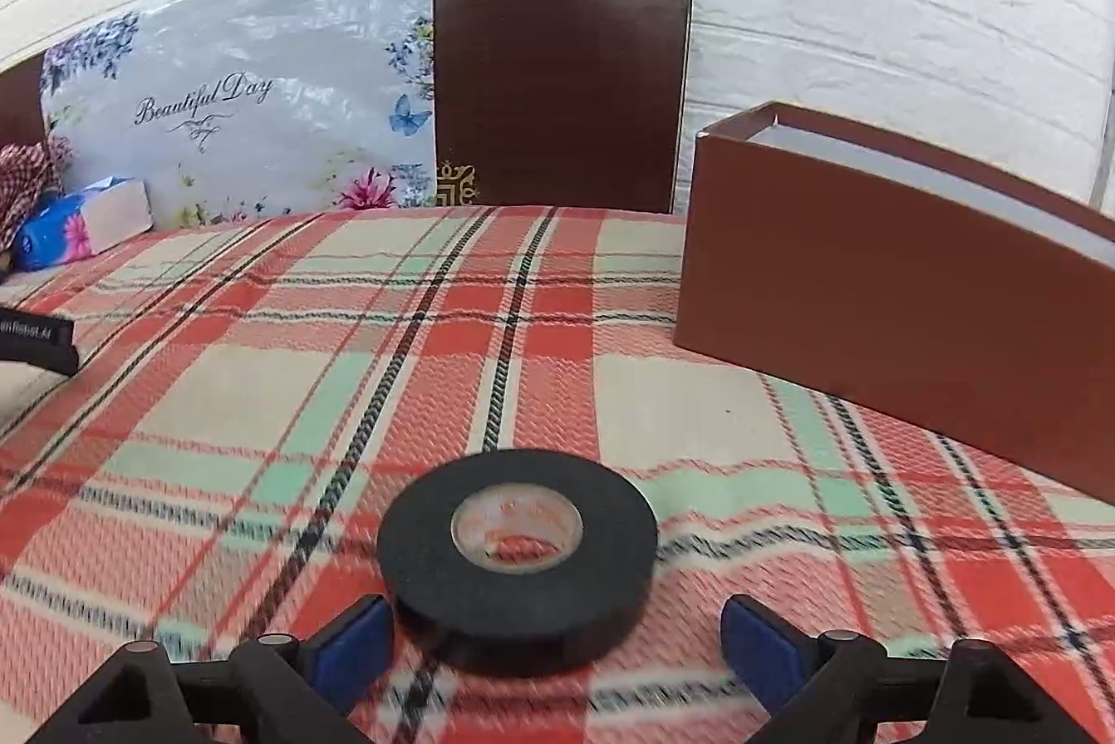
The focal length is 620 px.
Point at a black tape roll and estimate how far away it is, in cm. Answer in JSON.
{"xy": [572, 536], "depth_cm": 16.3}
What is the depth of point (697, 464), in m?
0.216
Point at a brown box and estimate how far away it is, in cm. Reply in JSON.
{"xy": [979, 307], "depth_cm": 20.2}
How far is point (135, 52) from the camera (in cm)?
39.4
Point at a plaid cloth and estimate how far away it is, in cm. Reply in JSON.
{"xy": [198, 491], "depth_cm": 19.3}
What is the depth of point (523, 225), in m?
0.424
